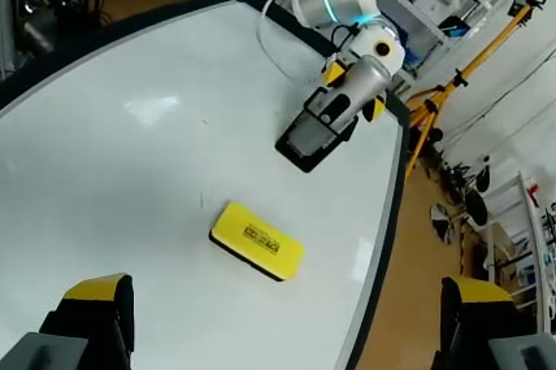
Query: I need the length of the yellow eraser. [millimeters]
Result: Around 108 millimetres long.
